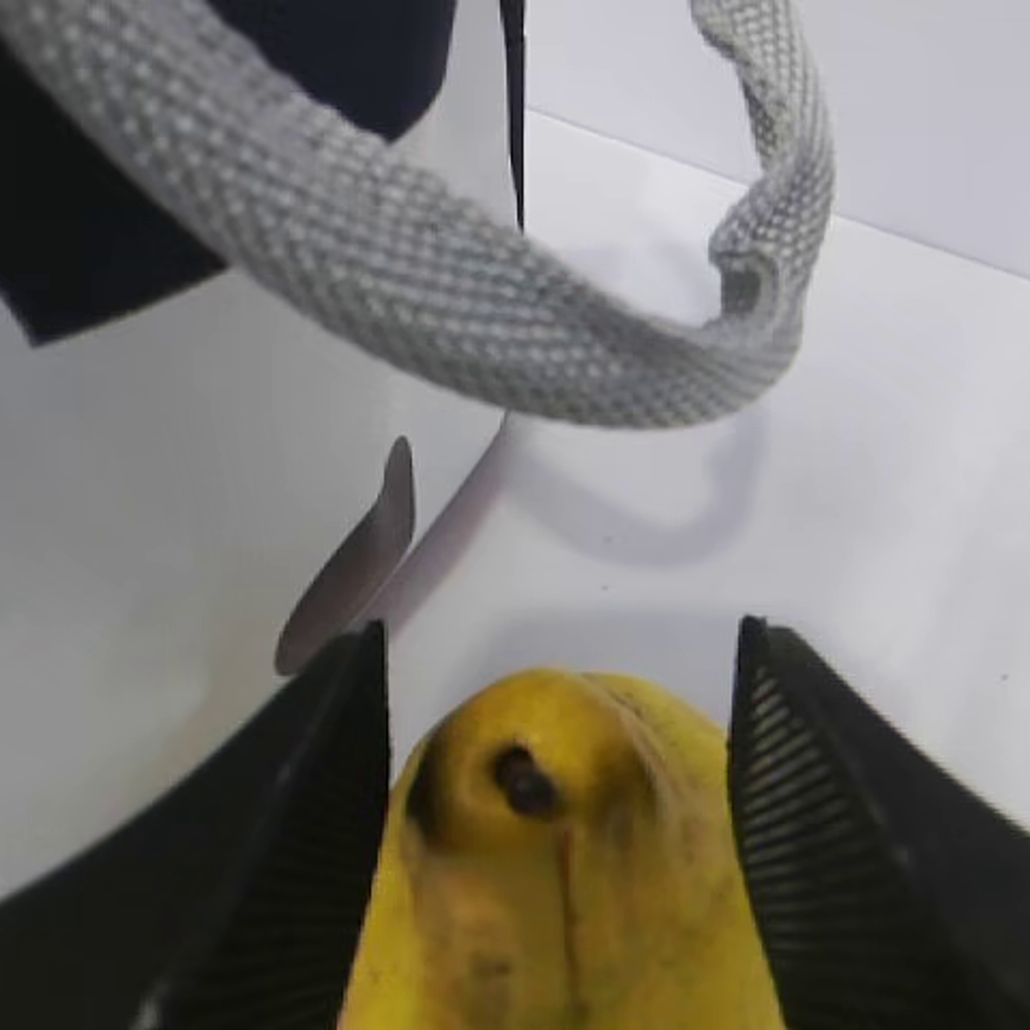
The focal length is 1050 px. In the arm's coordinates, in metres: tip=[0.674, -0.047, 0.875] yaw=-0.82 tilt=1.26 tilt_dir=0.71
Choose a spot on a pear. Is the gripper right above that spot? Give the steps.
Pear: pixel (565, 857)
Spot straight below the gripper: (554, 718)
Error right in the picture ≈ 0.003 m
Error up in the picture ≈ -0.013 m
Picture right, in the arm's axes = (cos(yaw), sin(yaw)) = (cos(-0.82), sin(-0.82)) = (0.682, -0.731)
Picture up, in the arm's axes = (-sin(yaw), cos(yaw)) = (0.731, 0.682)
Move = error right × picture right + error up × picture up = 0.003 × (0.682, -0.731) + (-0.013) × (0.731, 0.682) = (-0.007, -0.011) m
Target = tip + move = (0.674, -0.047) + (-0.007, -0.011) = (0.667, -0.058) m
Distance to move = √((-0.007)² + (-0.011)²) = 0.013 m
Lined up (within 0.02 m)? 0.013 < 0.02, so yes
